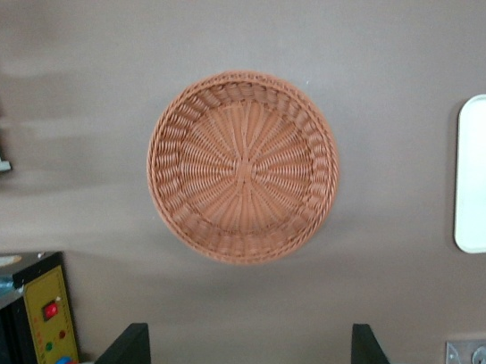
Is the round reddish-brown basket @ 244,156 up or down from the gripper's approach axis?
Up.

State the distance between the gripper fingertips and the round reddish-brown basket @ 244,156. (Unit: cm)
Roughly 43.6 cm.

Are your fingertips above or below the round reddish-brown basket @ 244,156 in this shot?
Below.

